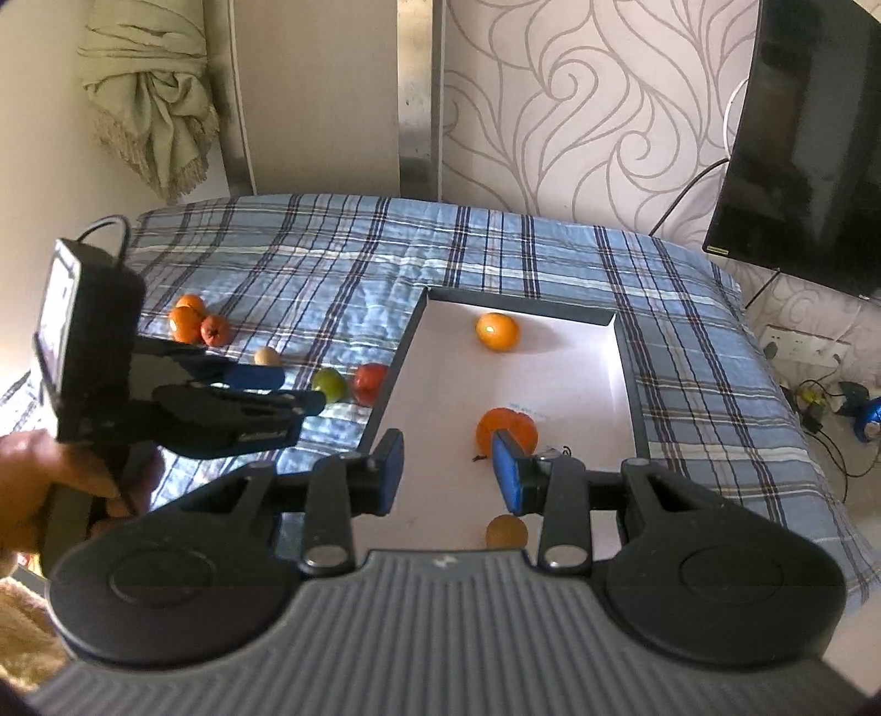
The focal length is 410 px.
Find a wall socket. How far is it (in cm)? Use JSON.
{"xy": [797, 346], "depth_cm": 71.4}
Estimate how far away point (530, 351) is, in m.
0.35
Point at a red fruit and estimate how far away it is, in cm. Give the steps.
Pixel: (368, 379)
Opposite edges: (359, 403), (375, 363)
Apparent span = sqrt((375 - 359)^2 + (403 - 363)^2) = 43 px
True span ≈ 3.3 cm
Distance from the camera = focal length * true span / apparent span = 410 * 3.3 / 43 = 31.5 cm
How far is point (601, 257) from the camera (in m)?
0.48
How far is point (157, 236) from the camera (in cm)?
51.4
